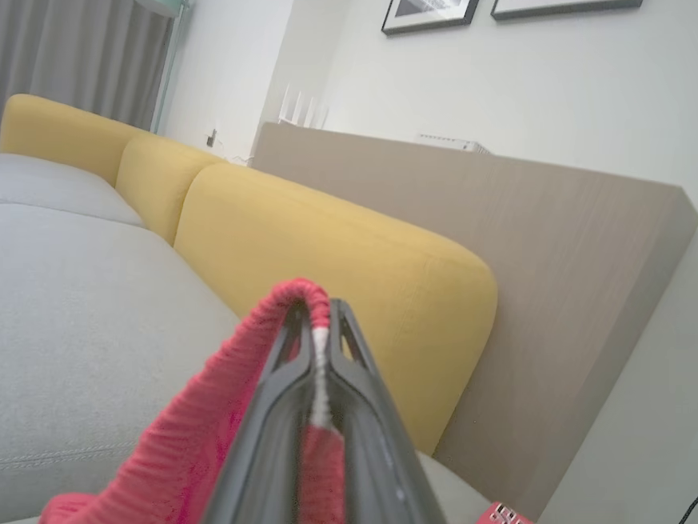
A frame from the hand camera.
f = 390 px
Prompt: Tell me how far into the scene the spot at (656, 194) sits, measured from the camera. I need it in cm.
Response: 66.2 cm

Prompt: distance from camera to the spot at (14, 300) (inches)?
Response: 23.2 in

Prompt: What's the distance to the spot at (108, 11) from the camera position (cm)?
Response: 276.3 cm

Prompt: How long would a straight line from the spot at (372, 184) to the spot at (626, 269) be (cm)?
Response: 65.3 cm

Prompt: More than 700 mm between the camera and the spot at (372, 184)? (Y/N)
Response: Y

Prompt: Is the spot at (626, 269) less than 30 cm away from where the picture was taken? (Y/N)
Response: N

